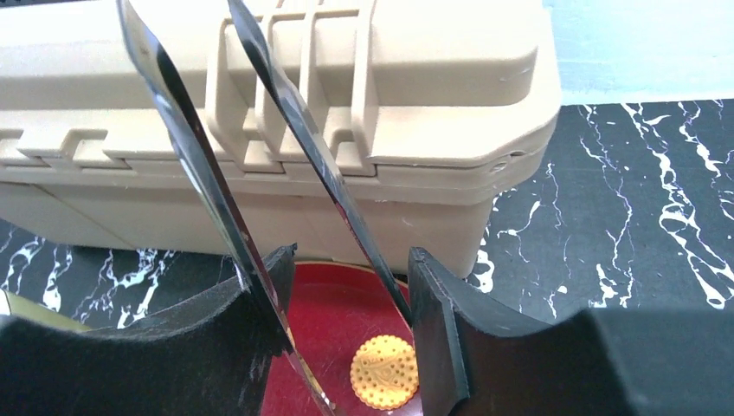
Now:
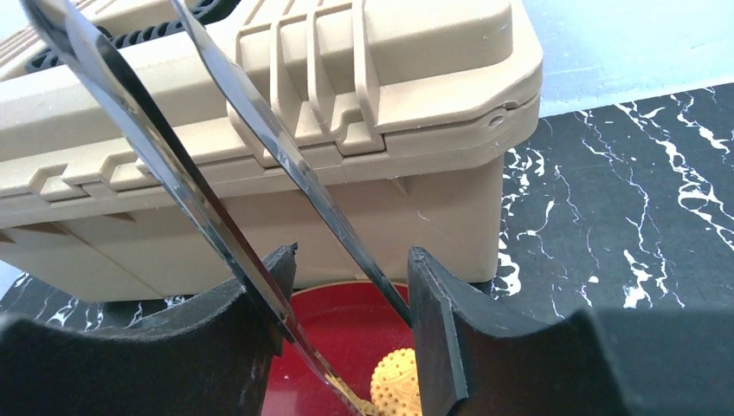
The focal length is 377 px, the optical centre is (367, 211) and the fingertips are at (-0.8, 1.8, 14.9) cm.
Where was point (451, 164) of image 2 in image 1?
[443, 199]
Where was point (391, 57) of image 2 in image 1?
[395, 80]
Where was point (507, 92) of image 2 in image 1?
[515, 143]
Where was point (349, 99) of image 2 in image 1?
[342, 116]
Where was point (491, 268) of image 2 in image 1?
[468, 267]
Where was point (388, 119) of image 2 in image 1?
[383, 152]
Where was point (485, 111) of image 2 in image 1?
[488, 160]
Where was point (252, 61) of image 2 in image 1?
[237, 59]
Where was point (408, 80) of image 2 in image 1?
[411, 105]
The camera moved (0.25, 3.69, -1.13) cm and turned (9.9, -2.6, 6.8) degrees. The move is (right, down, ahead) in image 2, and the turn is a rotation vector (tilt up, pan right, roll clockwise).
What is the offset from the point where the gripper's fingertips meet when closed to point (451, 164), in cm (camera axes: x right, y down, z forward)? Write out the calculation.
Match in image 1: (443, 199)
Lens distortion: small
Corrected for the turn = (443, 199) rotated by (-9.9, 2.6, -6.8) degrees = (464, 254)
Shift in y = 254 - 164 = 90 px
Pixels from centre = 254 - 211 = 43 px
Depth = (focal length * move down - pixels from centre * move ahead) / shift = (377 * 3.69 - 43 * (-1.13)) / 90 = (1391.13 - (-48.59)) / 90 = 1439.72 / 90 = 16.0 cm
Right of the camera = (x - centre x) * depth / focal length = (451 - 367) * 16.0 / 377 = 3.6 cm
Down from the camera = (y - centre y) * depth / focal length = (164 - 211) * 16.0 / 377 = -2.0 cm
Offset = (right, down, depth) - fingertips = (3.6, -2.0, 16.0) - (-0.8, 1.8, 14.9) = (4.4, -3.8, 1.1) cm
Between the fingers? no
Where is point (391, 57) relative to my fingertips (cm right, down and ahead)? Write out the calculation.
Match in image 1: (395, 80)
Lens distortion: small
Corrected for the turn = (395, 80) rotated by (-9.9, 2.6, -6.8) degrees = (399, 146)
Shift in y = 146 - 57 = 89 px
Pixels from centre = 146 - 211 = -65 px
Depth = (focal length * move down - pixels from centre * move ahead) / shift = (377 * 3.69 - (-65) * (-1.13)) / 89 = (1391.13 - 73.45) / 89 = 1317.68 / 89 = 14.8 cm
Right of the camera = (x - centre x) * depth / focal length = (391 - 367) * 14.8 / 377 = 0.9 cm
Down from the camera = (y - centre y) * depth / focal length = (57 - 211) * 14.8 / 377 = -6.0 cm
Offset = (right, down, depth) - fingertips = (0.9, -6.0, 14.8) - (-0.8, 1.8, 14.9) = (1.7, -7.8, -0.1) cm
Between the fingers? no
